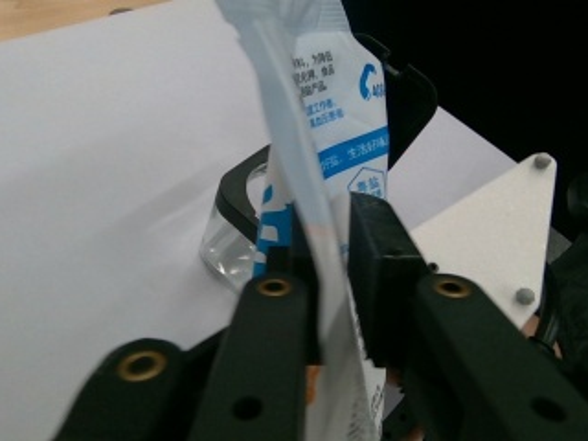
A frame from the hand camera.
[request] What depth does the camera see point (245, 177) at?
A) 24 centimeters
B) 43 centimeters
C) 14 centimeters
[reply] A
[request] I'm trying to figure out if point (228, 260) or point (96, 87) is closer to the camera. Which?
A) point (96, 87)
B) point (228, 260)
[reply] B
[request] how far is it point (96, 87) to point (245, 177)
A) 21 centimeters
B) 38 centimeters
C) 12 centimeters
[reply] A
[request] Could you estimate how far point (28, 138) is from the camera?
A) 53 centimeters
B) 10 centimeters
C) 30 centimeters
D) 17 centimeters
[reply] C
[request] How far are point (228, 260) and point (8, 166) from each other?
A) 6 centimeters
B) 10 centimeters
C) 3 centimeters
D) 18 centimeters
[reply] D
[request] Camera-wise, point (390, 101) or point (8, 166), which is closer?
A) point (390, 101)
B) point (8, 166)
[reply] A
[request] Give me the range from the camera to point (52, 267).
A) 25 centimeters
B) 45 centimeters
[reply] A
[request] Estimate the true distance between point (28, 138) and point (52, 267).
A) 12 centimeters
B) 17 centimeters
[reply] A
